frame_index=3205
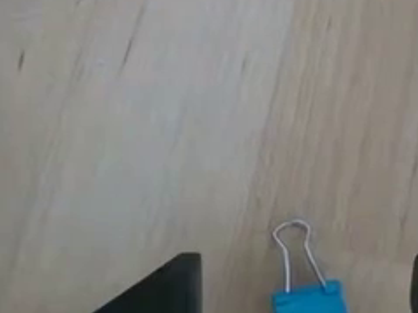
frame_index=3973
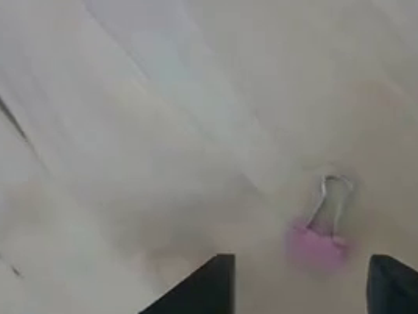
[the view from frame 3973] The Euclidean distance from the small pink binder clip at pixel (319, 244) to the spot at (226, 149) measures 0.04 metres.
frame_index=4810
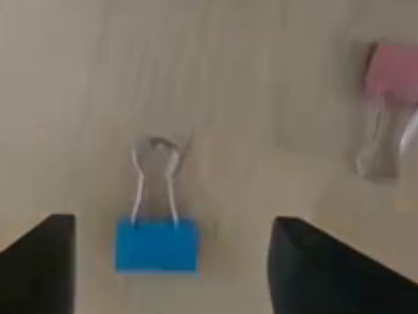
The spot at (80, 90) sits 0.13 metres from the camera.
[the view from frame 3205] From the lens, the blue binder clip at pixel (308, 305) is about 0.13 metres away.
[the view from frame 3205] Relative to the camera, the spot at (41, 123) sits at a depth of 0.14 metres.
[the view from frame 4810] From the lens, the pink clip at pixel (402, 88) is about 0.14 metres away.
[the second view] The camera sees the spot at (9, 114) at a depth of 0.17 metres.
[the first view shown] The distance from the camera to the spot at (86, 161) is 0.14 metres.
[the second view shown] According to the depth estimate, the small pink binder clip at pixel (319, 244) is 0.14 metres from the camera.
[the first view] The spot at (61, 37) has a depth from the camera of 0.14 metres.
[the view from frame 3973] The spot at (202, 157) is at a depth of 0.15 metres.
